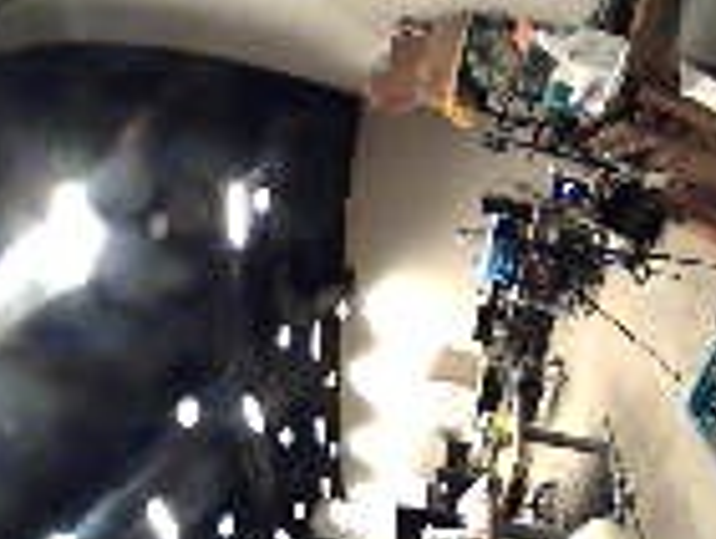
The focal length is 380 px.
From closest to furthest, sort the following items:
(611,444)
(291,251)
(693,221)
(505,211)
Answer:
1. (693,221)
2. (611,444)
3. (505,211)
4. (291,251)

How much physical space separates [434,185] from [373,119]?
1.445m

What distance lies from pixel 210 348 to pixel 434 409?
340.0 cm

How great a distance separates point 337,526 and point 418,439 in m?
2.370

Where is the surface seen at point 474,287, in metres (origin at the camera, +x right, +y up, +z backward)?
(1.626, -0.216, -5.426)

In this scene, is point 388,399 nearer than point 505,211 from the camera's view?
No

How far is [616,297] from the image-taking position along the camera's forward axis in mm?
2702

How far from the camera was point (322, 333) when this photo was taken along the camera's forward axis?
6317 mm

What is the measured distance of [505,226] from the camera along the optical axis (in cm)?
463.6

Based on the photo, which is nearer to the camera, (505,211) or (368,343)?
(505,211)

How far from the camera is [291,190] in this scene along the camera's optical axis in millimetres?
5324

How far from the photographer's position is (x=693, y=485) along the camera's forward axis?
96.8 centimetres

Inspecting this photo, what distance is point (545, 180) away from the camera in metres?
4.867

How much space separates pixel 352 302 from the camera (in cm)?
641.0

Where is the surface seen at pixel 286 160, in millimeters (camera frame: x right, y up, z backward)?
(-923, 1355, -5132)

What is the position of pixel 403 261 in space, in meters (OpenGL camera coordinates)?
(0.663, 0.119, -5.935)

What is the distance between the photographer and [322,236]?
6.060m

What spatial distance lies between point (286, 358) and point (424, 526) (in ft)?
13.232

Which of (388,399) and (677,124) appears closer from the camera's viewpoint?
(677,124)

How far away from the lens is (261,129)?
15.238ft

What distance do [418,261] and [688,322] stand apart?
14.545ft

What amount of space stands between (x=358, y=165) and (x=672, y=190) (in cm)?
522.2

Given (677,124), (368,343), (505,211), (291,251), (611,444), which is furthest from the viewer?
(368,343)
